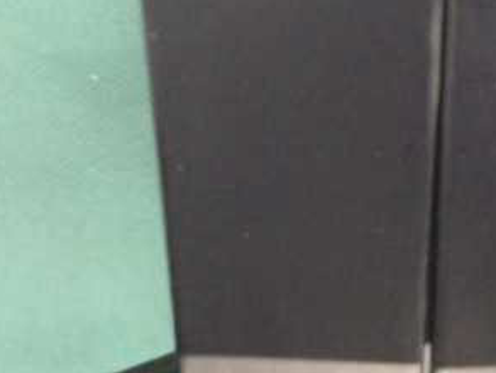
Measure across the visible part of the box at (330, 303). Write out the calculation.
True size: about 2.8 cm
Edges: (175, 303), (425, 303)
Size in the image = 425 - 175 = 250 px
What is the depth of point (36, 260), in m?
0.25
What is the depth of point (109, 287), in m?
0.26
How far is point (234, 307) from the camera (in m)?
0.12
